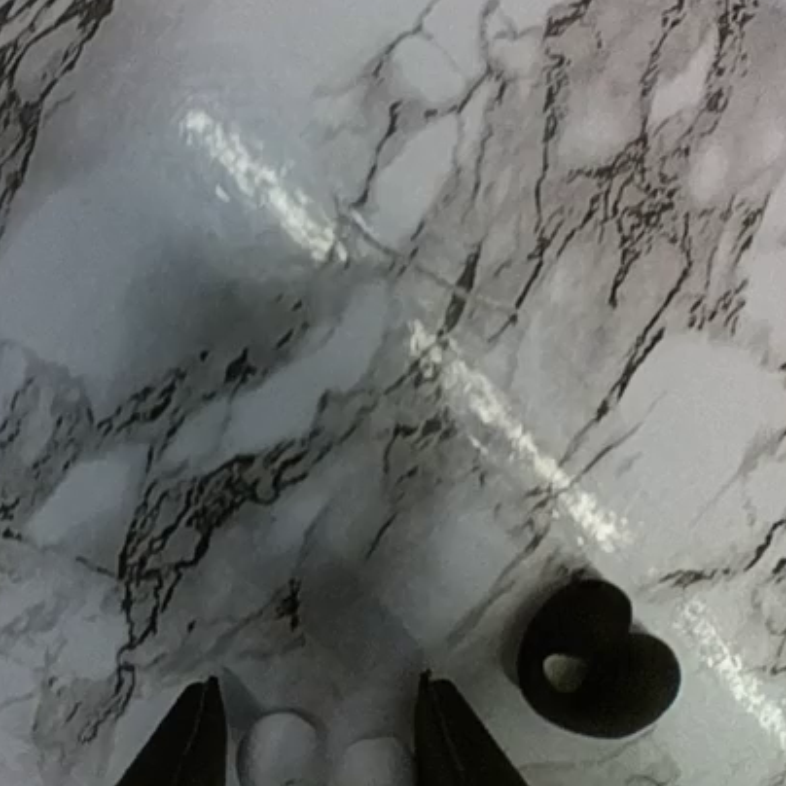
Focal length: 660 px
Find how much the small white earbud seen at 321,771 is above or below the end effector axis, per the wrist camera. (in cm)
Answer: 1.4 centimetres down
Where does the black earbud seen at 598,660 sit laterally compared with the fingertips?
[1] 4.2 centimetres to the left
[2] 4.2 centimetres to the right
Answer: [2]
